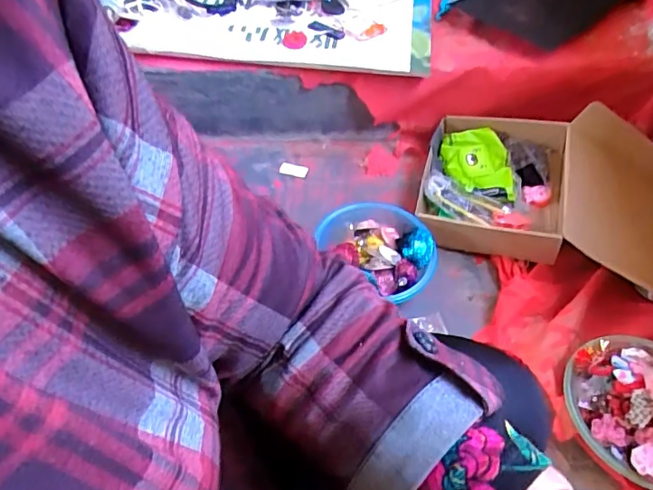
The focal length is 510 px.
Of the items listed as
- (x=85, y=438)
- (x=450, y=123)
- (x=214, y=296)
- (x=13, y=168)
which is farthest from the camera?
(x=450, y=123)

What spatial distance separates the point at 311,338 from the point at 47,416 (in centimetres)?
16.2

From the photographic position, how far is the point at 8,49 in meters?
0.142

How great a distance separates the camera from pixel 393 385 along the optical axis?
28.1 cm

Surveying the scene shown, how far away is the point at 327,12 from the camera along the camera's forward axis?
1220mm

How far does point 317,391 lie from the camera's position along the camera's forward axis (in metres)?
0.293

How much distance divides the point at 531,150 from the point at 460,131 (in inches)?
6.10

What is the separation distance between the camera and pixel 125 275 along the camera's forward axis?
0.180m

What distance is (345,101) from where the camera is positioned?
1.130 meters

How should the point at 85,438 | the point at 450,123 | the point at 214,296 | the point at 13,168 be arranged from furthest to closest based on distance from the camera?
1. the point at 450,123
2. the point at 214,296
3. the point at 85,438
4. the point at 13,168

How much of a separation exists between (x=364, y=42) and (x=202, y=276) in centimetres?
102.7

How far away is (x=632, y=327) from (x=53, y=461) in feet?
3.174

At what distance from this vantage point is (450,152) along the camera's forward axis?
111.7 cm

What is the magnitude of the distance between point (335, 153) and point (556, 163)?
1.617 ft

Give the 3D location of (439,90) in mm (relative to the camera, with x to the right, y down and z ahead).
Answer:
(234, -320, 1060)

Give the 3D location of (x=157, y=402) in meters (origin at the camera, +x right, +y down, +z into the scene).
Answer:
(-0.074, 0.070, 0.225)

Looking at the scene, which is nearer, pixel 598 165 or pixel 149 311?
pixel 149 311

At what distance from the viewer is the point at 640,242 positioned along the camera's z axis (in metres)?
1.034

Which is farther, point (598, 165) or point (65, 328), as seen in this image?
point (598, 165)

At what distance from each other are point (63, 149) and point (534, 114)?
3.805 ft

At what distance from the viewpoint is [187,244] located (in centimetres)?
21.6

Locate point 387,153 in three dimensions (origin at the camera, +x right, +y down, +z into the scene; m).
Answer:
(0.140, -0.211, 1.170)

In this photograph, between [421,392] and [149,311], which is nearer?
[149,311]
